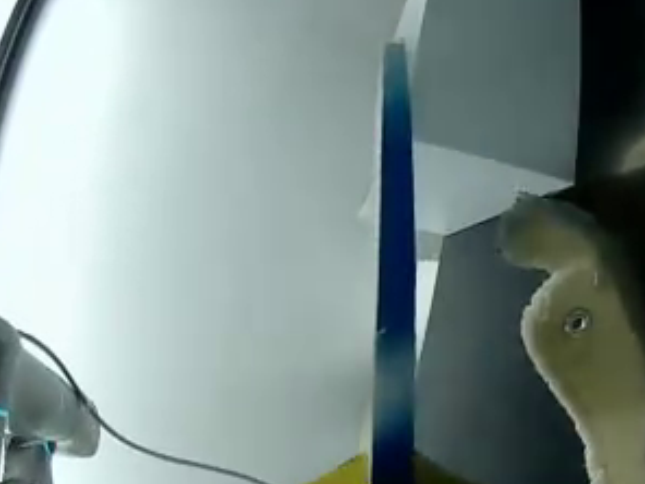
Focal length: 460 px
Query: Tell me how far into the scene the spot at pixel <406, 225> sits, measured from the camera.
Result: approx. 9.2 cm
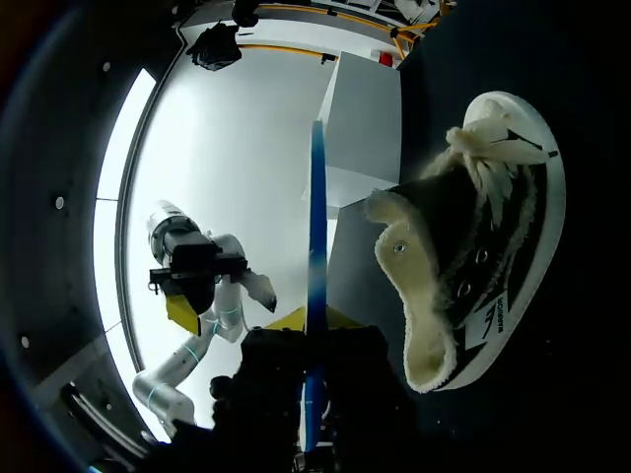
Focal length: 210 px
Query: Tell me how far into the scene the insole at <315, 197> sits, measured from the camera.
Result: approx. 10.2 cm
